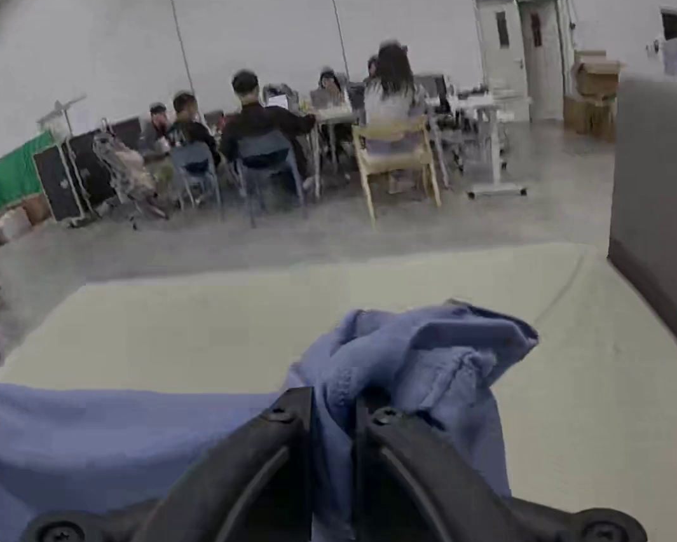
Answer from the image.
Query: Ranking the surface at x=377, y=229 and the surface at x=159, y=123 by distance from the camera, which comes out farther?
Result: surface at x=159, y=123
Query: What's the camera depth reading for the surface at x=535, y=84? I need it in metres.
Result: 4.95
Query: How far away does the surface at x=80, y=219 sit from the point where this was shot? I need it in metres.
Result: 4.33
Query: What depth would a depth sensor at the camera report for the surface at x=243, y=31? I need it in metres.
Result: 4.65
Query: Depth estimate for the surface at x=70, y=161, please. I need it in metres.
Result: 3.93
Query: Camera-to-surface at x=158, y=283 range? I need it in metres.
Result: 1.25
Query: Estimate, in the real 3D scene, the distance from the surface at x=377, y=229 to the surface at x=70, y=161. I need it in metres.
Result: 4.38
